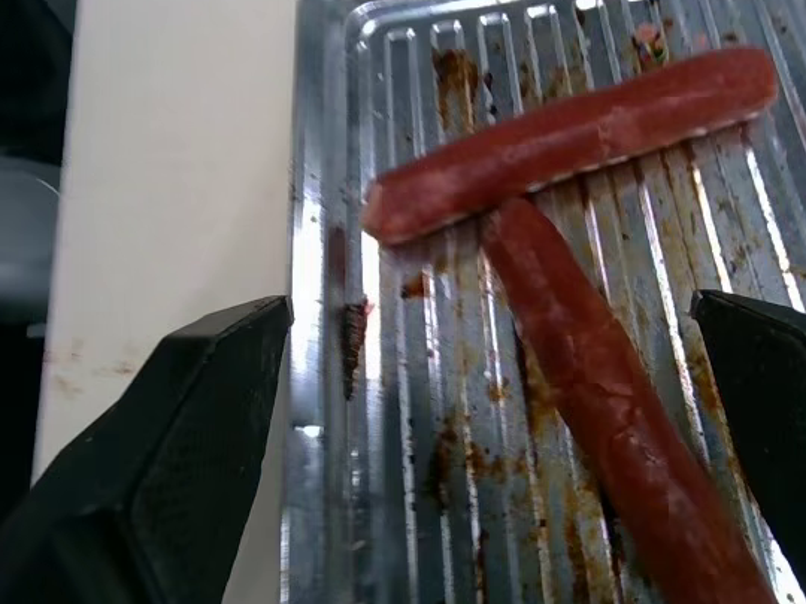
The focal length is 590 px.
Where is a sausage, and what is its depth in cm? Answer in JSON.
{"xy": [603, 389], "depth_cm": 11.4}
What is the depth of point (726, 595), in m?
0.099
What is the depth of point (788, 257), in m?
0.127
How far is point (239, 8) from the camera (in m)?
0.179
